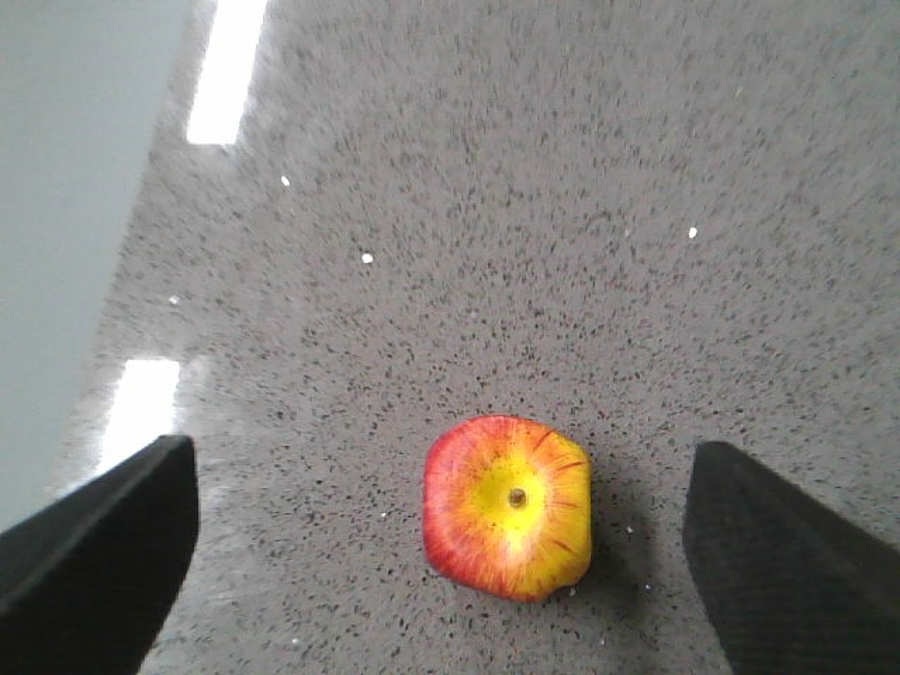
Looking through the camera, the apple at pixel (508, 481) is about 26 centimeters away.
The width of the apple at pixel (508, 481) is 6 centimeters.
